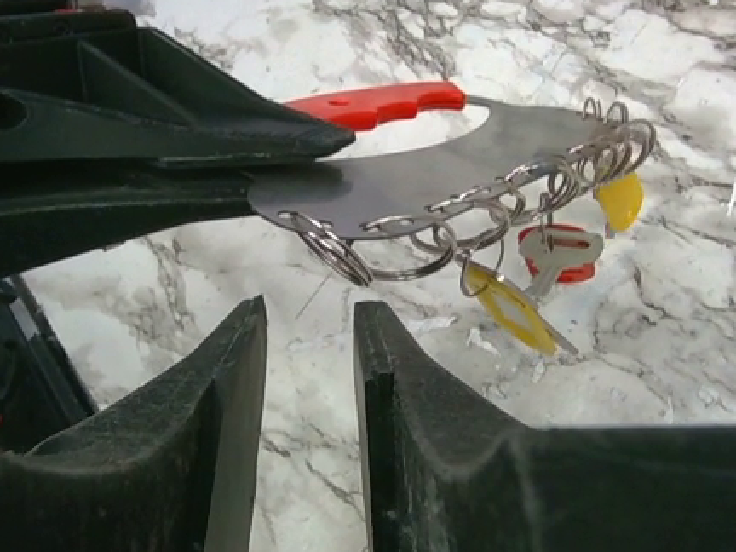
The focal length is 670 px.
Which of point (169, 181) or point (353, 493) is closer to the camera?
point (169, 181)

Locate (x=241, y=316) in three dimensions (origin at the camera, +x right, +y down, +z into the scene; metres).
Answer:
(-0.025, 0.008, 0.132)

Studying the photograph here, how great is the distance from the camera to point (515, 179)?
0.529ft

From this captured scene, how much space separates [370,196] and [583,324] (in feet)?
0.618

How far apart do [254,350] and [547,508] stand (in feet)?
0.305

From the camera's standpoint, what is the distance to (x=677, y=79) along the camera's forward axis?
0.341m

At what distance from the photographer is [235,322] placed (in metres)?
0.128

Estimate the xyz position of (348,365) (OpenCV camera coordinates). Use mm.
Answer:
(-10, 45, 347)

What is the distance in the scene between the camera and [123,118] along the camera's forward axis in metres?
0.148

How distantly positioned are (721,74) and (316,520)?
11.56 inches

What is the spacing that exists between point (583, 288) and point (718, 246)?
0.059 metres

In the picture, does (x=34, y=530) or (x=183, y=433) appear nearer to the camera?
(x=34, y=530)

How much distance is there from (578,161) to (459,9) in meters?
0.282

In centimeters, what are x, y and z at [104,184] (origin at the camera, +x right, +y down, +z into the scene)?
(-6.3, -2.2, 15.7)

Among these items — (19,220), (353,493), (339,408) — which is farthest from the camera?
(339,408)

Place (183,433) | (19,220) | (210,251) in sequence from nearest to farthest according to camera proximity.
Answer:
(183,433) → (19,220) → (210,251)

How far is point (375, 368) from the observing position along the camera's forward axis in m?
0.103

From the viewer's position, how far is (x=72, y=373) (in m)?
0.426

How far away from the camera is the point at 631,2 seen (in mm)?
375

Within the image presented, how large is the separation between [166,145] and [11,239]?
0.137ft

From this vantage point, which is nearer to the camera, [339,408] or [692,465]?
[692,465]

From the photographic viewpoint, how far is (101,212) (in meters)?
0.155

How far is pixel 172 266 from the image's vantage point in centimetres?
43.2
